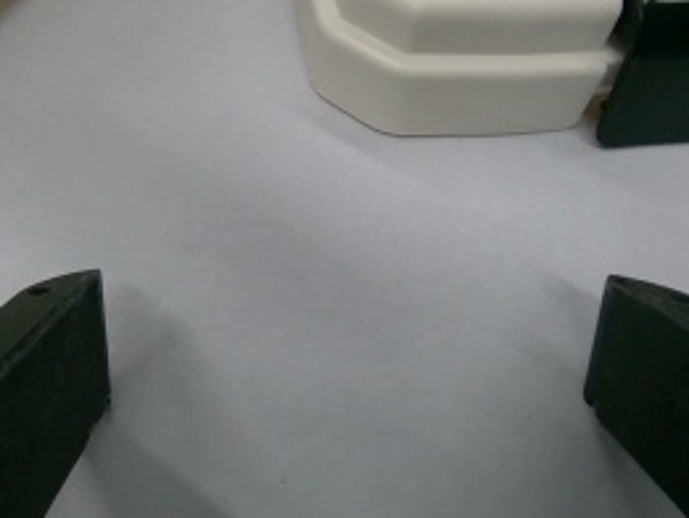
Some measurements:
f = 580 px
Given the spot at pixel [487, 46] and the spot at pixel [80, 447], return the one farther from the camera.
the spot at pixel [487, 46]
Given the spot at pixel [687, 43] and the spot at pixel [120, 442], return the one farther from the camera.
the spot at pixel [687, 43]
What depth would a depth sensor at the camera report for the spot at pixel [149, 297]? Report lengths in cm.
about 10.6 centimeters
